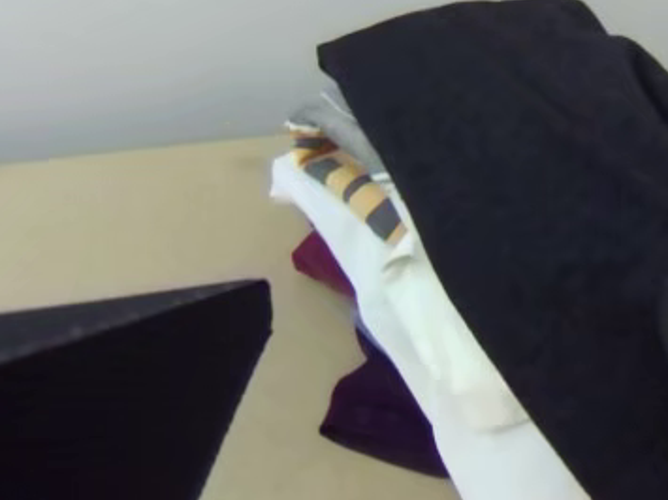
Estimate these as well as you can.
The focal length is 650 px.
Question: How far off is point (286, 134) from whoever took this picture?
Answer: 60.8 centimeters

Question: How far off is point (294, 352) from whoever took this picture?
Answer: 43.1 centimeters

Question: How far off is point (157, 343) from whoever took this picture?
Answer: 8.0 centimeters

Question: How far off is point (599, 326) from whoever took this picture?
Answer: 22.2 centimeters

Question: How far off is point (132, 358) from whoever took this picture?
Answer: 7.6 centimeters

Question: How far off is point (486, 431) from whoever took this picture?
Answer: 30.0 centimeters

